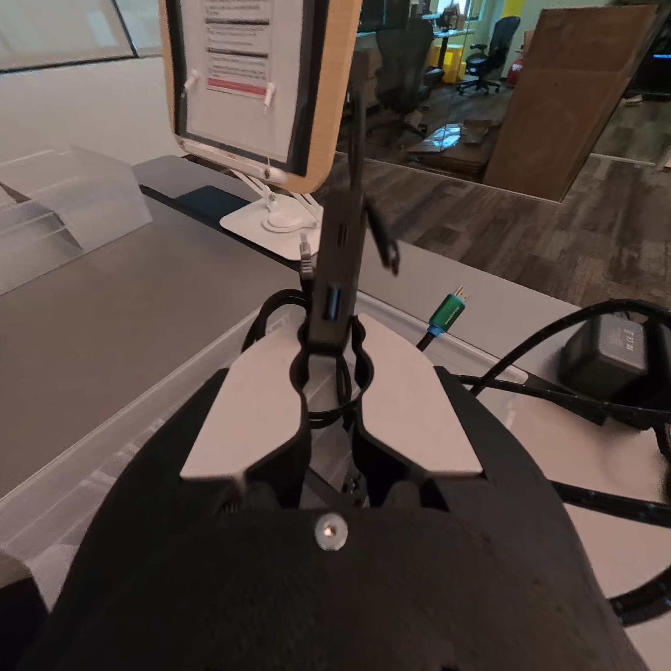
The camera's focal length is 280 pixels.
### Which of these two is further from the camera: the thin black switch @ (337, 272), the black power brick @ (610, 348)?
The black power brick

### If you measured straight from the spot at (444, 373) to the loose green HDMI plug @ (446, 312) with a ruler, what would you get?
14.6cm

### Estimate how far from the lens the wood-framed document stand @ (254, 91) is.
34.7cm

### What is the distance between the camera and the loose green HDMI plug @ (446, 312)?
22.5cm

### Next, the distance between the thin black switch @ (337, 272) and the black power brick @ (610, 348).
31.5cm

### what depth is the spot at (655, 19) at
142.7cm

